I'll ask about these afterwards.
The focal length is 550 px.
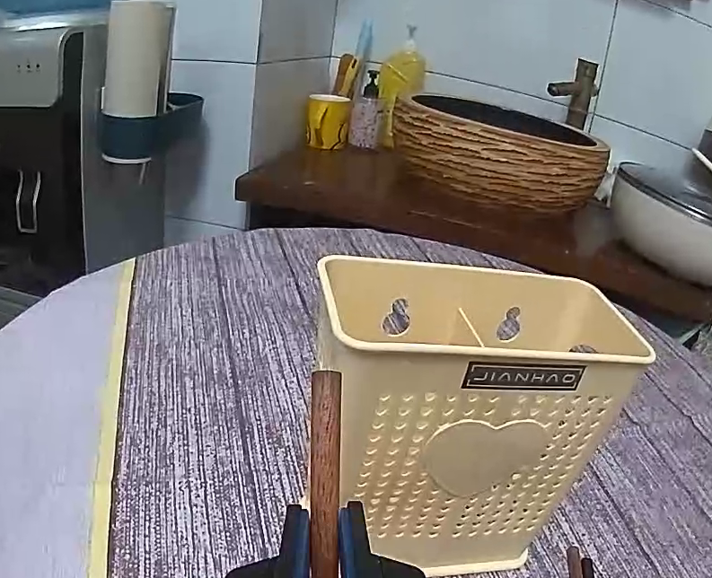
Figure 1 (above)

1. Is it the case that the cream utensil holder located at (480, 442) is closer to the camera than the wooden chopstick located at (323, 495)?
No.
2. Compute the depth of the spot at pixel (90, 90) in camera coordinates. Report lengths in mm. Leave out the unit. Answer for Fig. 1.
658
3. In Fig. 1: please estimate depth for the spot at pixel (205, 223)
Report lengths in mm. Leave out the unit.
967
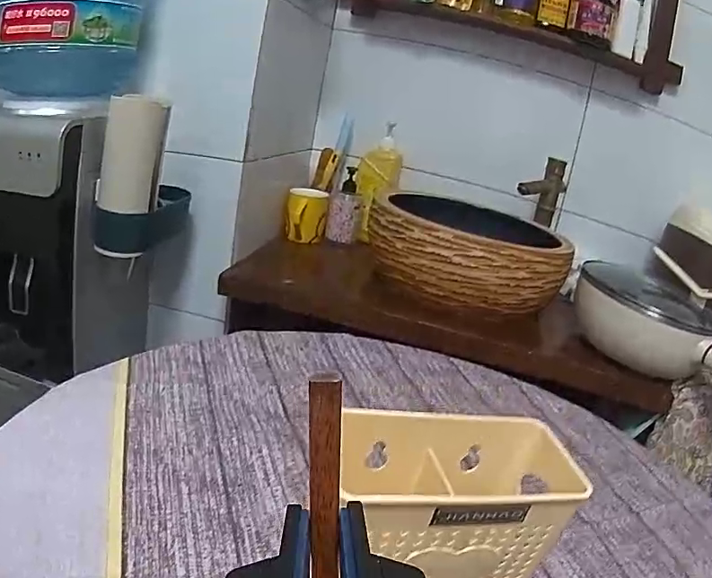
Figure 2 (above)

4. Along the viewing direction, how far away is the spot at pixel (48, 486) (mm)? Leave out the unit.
364
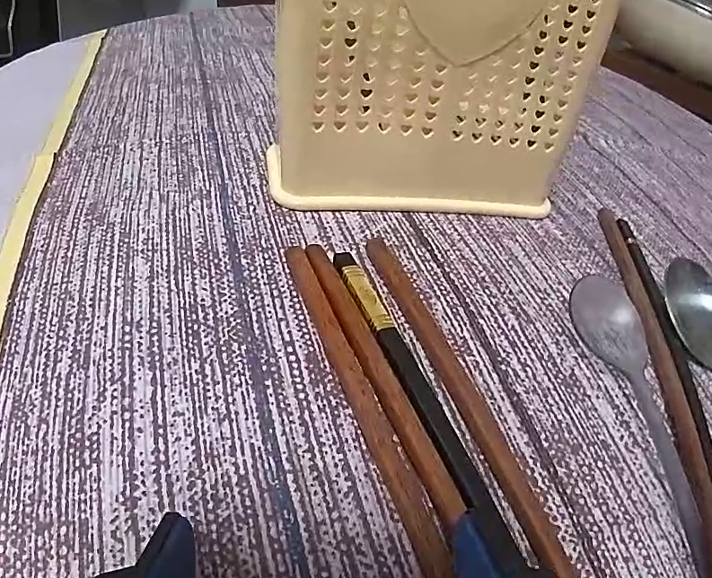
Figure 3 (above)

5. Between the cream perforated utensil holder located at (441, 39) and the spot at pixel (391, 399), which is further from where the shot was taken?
cream perforated utensil holder located at (441, 39)
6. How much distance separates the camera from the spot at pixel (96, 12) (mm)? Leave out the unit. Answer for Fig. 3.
685
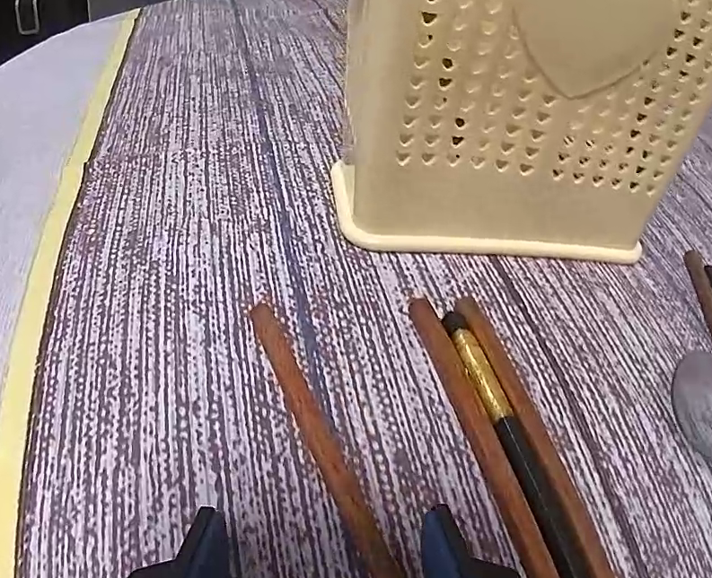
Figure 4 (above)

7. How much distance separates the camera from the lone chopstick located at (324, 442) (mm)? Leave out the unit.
139
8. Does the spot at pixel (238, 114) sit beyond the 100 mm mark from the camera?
Yes.
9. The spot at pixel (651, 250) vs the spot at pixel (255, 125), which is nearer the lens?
spot at pixel (651, 250)
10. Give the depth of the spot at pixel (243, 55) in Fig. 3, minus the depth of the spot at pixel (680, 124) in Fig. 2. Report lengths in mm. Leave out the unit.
-673
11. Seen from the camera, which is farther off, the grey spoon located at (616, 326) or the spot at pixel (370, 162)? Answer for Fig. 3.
spot at pixel (370, 162)
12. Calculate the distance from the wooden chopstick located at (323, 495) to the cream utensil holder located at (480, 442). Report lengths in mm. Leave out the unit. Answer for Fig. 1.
123
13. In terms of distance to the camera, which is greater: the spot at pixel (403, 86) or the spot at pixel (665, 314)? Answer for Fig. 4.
spot at pixel (665, 314)
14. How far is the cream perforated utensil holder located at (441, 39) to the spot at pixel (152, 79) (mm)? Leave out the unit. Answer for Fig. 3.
242
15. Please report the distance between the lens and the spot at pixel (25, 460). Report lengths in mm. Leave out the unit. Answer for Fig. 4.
124
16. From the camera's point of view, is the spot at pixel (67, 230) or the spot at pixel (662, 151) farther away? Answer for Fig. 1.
spot at pixel (662, 151)
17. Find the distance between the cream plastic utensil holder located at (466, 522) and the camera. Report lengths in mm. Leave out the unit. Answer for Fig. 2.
239
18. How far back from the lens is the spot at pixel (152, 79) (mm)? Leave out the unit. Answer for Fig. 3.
350
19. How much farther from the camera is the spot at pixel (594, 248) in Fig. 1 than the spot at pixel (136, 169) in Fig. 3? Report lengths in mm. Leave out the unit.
554
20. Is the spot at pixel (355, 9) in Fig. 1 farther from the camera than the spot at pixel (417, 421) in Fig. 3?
Yes.
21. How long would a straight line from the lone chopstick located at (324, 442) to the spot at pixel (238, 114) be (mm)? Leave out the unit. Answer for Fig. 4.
194
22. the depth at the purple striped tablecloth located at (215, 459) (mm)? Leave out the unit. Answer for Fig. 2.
447
